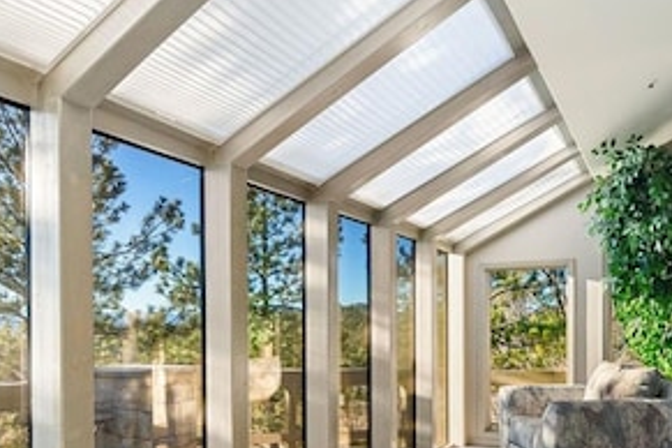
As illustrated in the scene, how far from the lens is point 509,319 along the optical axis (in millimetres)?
6968

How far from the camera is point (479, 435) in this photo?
266 inches

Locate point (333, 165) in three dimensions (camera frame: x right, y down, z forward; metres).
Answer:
(0.00, -0.35, 4.28)

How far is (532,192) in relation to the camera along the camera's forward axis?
665 cm

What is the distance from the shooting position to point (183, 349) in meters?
3.29

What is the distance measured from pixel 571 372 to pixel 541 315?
2.30 ft

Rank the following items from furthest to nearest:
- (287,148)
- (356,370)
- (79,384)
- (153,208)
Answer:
(356,370)
(287,148)
(153,208)
(79,384)

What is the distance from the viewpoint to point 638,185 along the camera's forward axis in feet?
16.8

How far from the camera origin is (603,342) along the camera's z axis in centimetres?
642

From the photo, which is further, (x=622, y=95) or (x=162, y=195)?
(x=622, y=95)

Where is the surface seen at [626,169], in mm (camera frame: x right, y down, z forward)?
(2324, -402, 5147)

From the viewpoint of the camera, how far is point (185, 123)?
327 cm

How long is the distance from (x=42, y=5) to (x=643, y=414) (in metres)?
4.33

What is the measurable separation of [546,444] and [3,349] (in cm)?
366

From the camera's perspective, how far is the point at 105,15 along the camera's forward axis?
243 cm

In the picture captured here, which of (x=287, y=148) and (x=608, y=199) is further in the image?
(x=608, y=199)

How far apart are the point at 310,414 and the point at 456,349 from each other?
10.2 feet

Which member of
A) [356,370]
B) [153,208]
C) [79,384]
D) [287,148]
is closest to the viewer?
[79,384]

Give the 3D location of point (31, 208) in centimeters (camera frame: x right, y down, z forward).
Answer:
(-116, -4, 256)

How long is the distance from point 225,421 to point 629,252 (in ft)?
11.6

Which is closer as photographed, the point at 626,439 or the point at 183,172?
the point at 183,172

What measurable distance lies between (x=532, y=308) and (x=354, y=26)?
15.4 ft

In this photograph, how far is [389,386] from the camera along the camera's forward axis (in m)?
5.11
